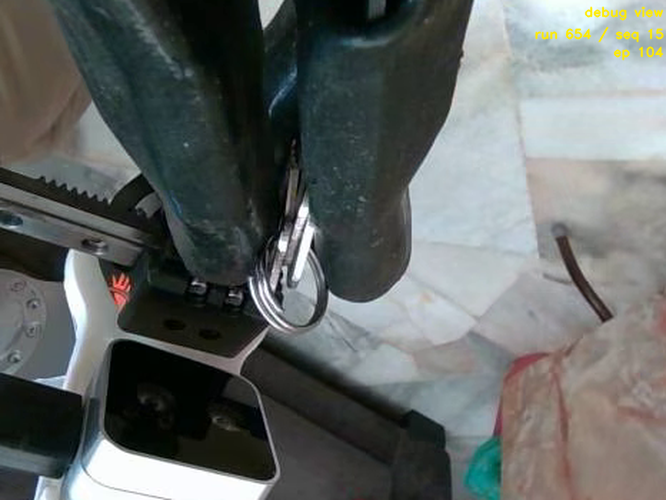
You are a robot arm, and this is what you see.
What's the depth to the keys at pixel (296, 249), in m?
It's about 0.10 m away.
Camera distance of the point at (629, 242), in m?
Looks like 1.07 m.
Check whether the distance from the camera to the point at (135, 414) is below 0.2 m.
yep
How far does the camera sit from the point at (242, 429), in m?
Somewhere near 0.12 m.
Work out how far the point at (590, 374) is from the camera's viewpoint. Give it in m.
It's about 0.89 m away.
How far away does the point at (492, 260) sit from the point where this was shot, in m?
Its depth is about 1.19 m.
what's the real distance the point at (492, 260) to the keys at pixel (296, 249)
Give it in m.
Around 1.14 m, point to point.
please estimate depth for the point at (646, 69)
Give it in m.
Approximately 0.87 m.
